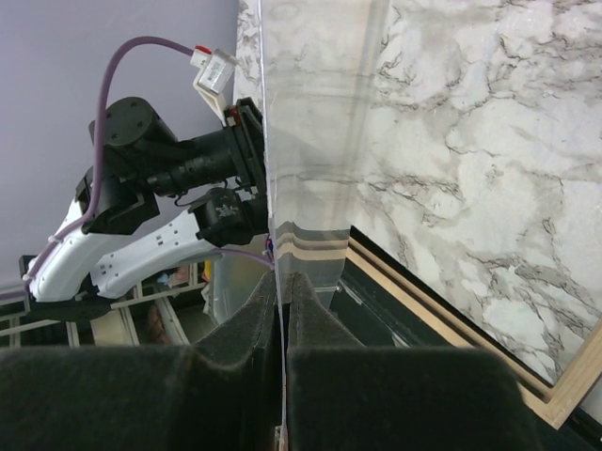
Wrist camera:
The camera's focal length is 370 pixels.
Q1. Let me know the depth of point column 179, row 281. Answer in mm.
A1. 2782 mm

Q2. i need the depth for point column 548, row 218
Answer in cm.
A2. 29.3 cm

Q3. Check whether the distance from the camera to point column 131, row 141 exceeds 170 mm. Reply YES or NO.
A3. YES

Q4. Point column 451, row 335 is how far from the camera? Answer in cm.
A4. 37.9 cm

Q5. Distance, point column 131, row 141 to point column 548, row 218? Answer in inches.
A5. 15.1 in

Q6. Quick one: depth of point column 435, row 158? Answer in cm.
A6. 37.3 cm

